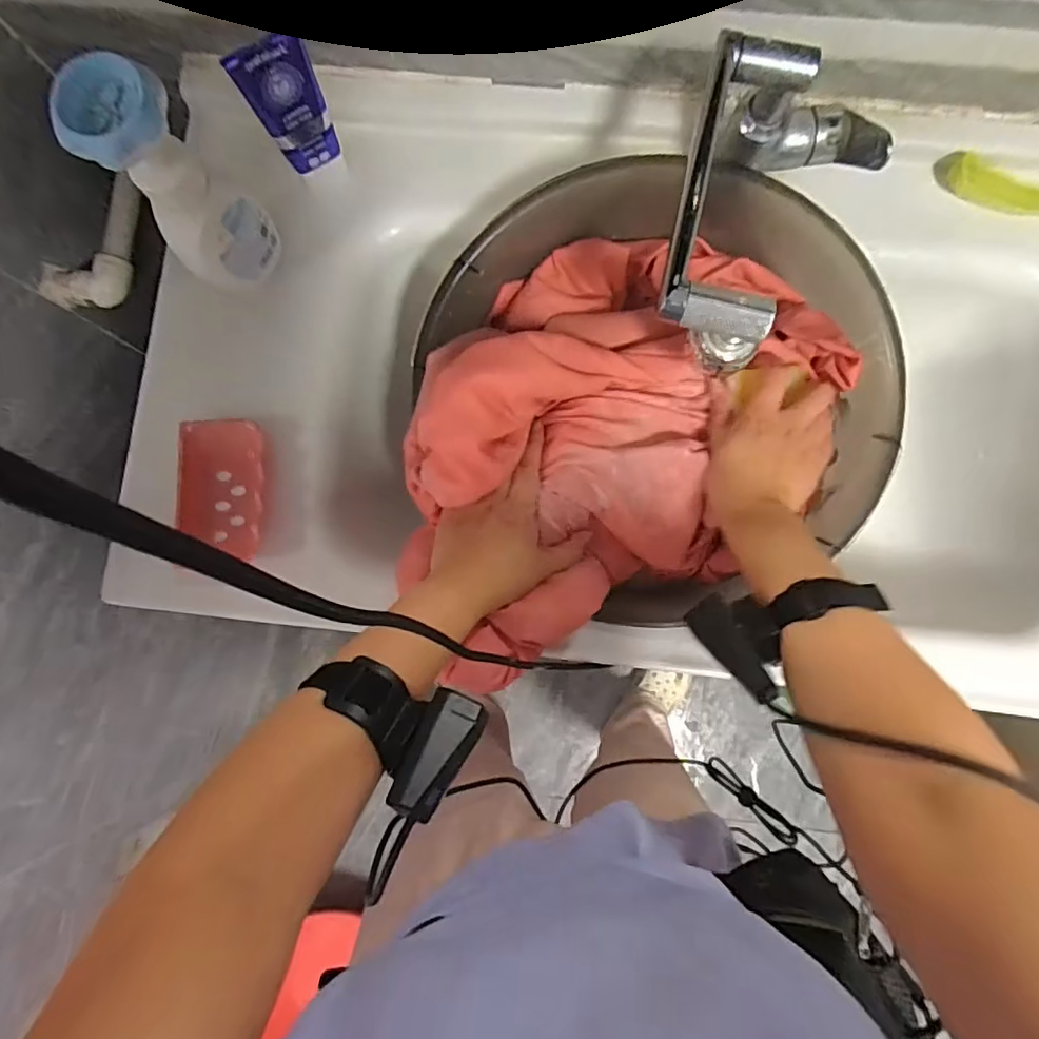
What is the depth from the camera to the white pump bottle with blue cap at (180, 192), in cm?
46.1
